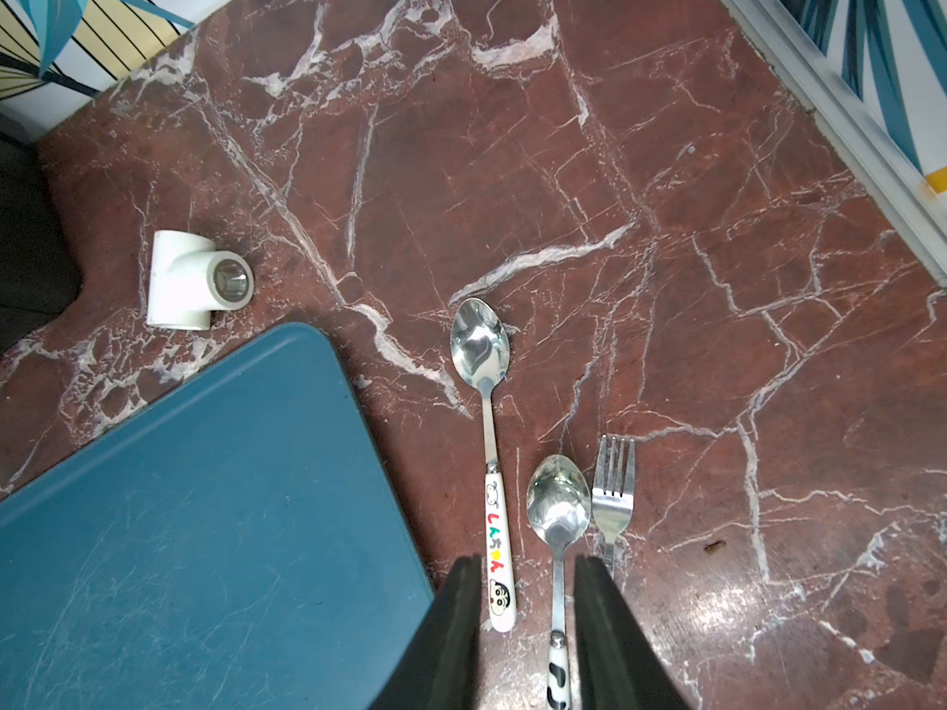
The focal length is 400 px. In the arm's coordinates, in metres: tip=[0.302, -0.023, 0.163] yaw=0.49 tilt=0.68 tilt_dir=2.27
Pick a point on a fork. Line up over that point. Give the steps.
Fork: pixel (614, 477)
Spot straight below the gripper: (566, 497)
Gap right in the picture ~ 0.028 m
Gap up in the picture ~ 0.009 m
Picture right, in the arm's axes = (cos(yaw), sin(yaw)) = (cos(0.49), sin(0.49)) = (0.882, 0.471)
Picture up, in the arm's axes = (-sin(yaw), cos(yaw)) = (-0.471, 0.882)
Move = gap right * picture right + gap up * picture up = 0.028 * (0.882, 0.471) + 0.009 * (-0.471, 0.882) = (0.020, 0.021) m
Goal = tip + move = (0.302, -0.023) + (0.020, 0.021) = (0.322, -0.002) m
Distance to move = sqrt(0.020**2 + 0.021**2) = 0.029 m
Already lined up (within 0.02 m)? 0.029 >= 0.02, so no
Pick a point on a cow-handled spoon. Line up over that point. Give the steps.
Cow-handled spoon: pixel (480, 346)
Spot straight below the gripper: (566, 497)
Gap right in the picture ~ -0.051 m
Gap up in the picture ~ 0.081 m
Picture right, in the arm's axes = (cos(yaw), sin(yaw)) = (cos(0.49), sin(0.49)) = (0.882, 0.471)
Picture up, in the arm's axes = (-sin(yaw), cos(yaw)) = (-0.471, 0.882)
Move = gap right * picture right + gap up * picture up = -0.051 * (0.882, 0.471) + 0.081 * (-0.471, 0.882) = (-0.083, 0.047) m
Goal = tip + move = (0.302, -0.023) + (-0.083, 0.047) = (0.219, 0.024) m
Distance to move = sqrt((-0.083)**2 + 0.047**2) = 0.095 m
Already lined up (within 0.02 m)? 0.095 >= 0.02, so no
